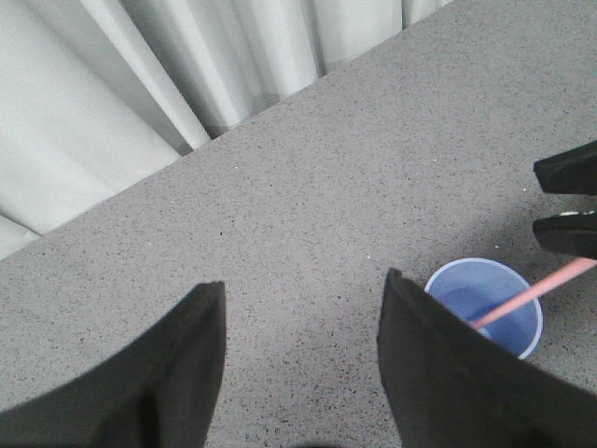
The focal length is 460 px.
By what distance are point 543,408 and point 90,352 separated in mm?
500

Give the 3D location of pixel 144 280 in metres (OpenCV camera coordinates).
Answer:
(-0.172, 0.086, 0.510)

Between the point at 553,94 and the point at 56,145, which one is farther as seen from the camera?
the point at 553,94

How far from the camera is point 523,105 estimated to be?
52.7 centimetres

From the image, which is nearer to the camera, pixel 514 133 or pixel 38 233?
pixel 514 133

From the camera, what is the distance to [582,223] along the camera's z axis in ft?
0.58

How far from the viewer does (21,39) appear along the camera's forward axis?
0.40 m

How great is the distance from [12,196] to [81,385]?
542 mm

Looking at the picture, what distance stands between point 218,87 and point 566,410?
54.4 centimetres

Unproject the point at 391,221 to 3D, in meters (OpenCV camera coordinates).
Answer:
(0.098, 0.020, 0.485)

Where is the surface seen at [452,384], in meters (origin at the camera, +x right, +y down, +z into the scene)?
(0.026, 0.031, 0.079)

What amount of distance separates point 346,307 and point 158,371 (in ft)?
1.27

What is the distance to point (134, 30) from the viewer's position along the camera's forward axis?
0.46 meters

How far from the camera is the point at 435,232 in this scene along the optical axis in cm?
46.9

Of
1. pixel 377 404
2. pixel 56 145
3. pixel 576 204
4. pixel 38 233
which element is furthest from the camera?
pixel 38 233

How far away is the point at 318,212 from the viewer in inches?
20.06

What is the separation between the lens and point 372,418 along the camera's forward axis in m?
0.39

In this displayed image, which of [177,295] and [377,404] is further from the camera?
[177,295]

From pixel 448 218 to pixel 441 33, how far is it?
0.922ft

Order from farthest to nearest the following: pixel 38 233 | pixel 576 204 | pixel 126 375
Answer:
pixel 38 233 → pixel 576 204 → pixel 126 375

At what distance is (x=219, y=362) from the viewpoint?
0.365 ft

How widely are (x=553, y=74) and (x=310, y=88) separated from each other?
0.957 feet

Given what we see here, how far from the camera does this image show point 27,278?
0.54 m
